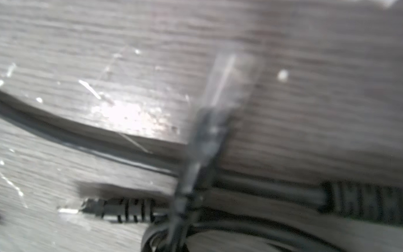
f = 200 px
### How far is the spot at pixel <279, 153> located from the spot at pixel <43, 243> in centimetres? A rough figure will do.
Straight line: 16 cm.

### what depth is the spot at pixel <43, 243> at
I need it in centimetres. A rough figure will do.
Around 11 cm.

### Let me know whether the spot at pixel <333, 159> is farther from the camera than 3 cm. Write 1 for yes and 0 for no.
1

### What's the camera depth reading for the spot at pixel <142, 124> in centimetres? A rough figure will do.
I'd say 7 cm.

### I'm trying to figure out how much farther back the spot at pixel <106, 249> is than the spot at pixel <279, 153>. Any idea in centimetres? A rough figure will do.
by 4 cm

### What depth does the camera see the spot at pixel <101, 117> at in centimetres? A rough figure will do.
It's 7 cm away.

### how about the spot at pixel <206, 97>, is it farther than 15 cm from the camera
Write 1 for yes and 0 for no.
0

